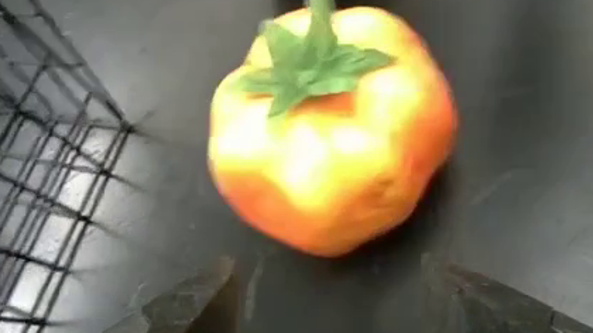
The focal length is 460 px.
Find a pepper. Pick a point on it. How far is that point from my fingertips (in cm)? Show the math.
Where the fingertips would meet: pixel (331, 272), depth ≈ 11.0 cm
Pepper: pixel (331, 131), depth ≈ 12.3 cm
Forward = object depth − fingertip depth = 12.3 − 11.0 = 1.3 cm
Right of the fingertips ≈ 0.1 cm
Down from the fingertips ≈ -3.5 cm
Distance = √(forward² + right² + down²) = √(1.3² + 0.1² + (-3.5)²) = 3.7 cm
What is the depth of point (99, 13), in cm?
28.3
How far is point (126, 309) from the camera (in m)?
0.193
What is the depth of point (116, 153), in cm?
23.1
